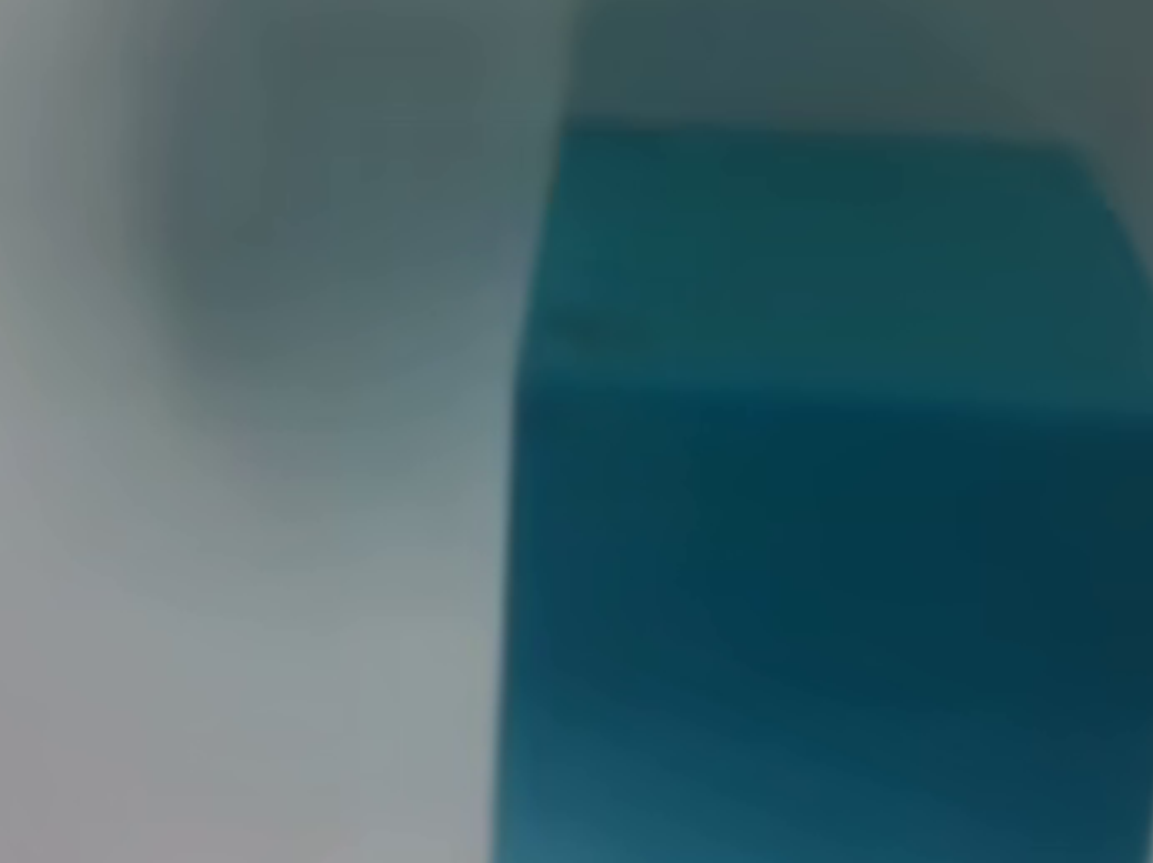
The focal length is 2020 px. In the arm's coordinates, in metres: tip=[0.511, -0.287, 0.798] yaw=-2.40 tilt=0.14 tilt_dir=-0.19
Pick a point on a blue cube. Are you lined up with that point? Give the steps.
Blue cube: pixel (841, 498)
Going straight down, the gripper lands at: (622, 637)
Error right in the image: about 0.012 m
Error up in the image: about 0.010 m
Image right, in the arm's axes = (cos(yaw), sin(yaw)) = (cos(-2.40), sin(-2.40)) = (-0.737, -0.675)
Image up, in the arm's axes = (-sin(yaw), cos(yaw)) = (0.675, -0.737)
Move = error right * image right + error up * image up = 0.012 * (-0.737, -0.675) + 0.010 * (0.675, -0.737) = (-0.002, -0.015) m
Goal = tip + move = (0.511, -0.287) + (-0.002, -0.015) = (0.509, -0.302) m
Length of the move = sqrt((-0.002)^2 + (-0.015)^2) = 0.015 m
Lined up (within 0.02 m)? 0.015 < 0.02, so yes
